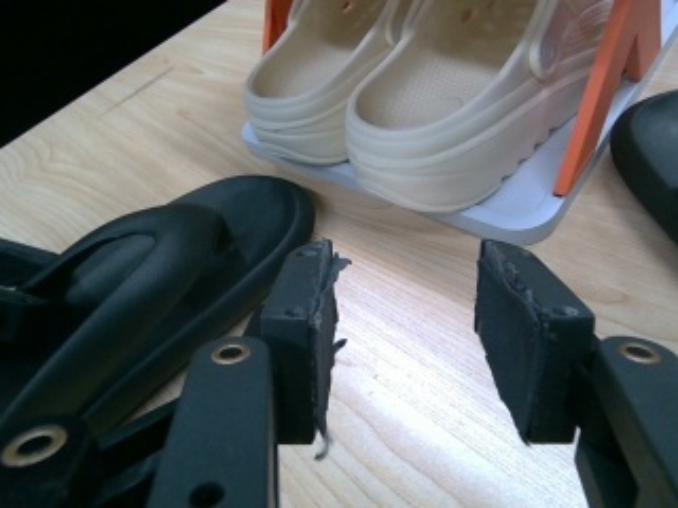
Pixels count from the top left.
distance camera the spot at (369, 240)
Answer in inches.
10.4 inches
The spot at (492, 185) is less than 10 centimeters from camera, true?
Nope
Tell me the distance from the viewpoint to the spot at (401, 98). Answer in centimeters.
25.9 centimeters
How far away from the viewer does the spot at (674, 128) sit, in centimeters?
21.2 centimeters
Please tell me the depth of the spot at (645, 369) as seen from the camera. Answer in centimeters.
6.3 centimeters
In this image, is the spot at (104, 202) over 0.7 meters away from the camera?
Nope
